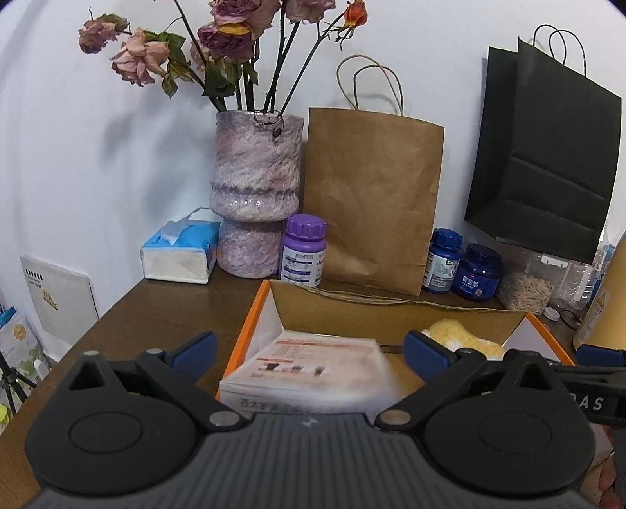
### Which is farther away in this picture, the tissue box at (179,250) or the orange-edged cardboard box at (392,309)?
The tissue box sits farther back.

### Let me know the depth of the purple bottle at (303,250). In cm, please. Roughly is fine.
39 cm, roughly.

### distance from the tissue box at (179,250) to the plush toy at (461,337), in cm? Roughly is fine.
That's roughly 36 cm.

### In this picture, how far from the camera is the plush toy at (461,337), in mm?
I'd say 255 mm.

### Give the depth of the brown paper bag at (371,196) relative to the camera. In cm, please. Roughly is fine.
Roughly 40 cm.

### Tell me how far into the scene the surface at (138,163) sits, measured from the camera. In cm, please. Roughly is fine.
It's roughly 49 cm from the lens.

